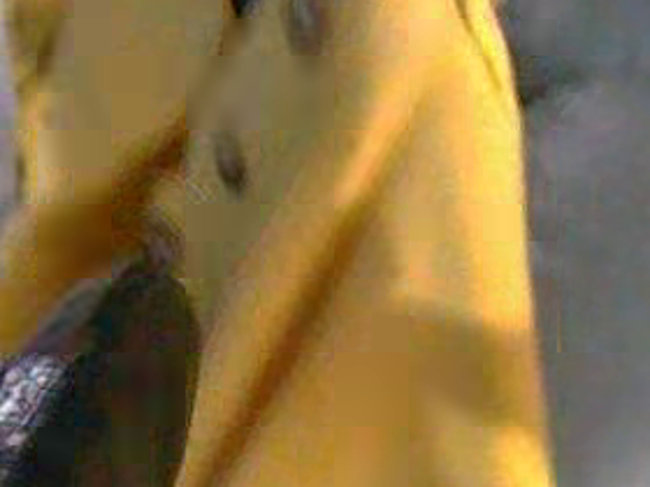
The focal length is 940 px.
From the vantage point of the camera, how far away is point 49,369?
2.96 inches

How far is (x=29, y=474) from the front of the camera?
0.218 ft

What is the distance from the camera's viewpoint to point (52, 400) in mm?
72

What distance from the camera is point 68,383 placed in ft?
0.242

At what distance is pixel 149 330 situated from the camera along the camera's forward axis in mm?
89

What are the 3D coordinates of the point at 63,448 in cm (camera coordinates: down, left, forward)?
(1.5, 1.9, 6.9)

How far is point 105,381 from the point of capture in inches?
2.97

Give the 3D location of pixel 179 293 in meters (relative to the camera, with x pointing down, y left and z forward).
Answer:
(0.005, 0.015, 0.100)

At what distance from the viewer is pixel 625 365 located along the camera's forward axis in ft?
0.982

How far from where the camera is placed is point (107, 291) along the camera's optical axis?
3.59 inches

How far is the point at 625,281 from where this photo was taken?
324 millimetres
